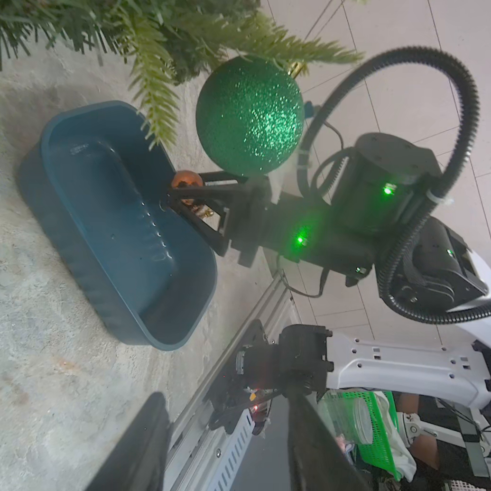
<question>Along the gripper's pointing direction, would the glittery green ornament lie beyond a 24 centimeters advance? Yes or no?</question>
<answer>No.</answer>
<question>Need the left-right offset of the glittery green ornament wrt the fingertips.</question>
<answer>Right: 1.0 centimeters.</answer>
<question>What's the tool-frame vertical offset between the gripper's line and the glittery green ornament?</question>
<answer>Up: 6.7 centimeters.</answer>
